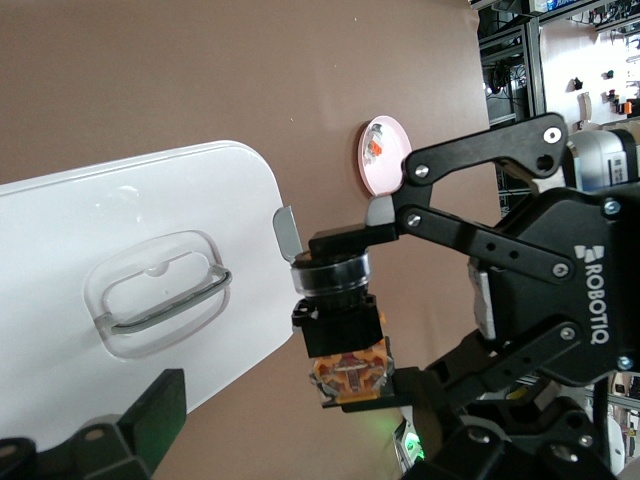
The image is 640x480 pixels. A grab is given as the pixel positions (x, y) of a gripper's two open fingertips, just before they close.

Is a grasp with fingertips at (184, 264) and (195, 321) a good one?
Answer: Yes

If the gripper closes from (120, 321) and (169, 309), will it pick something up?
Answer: No

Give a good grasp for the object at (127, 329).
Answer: [[169, 285], [182, 316]]

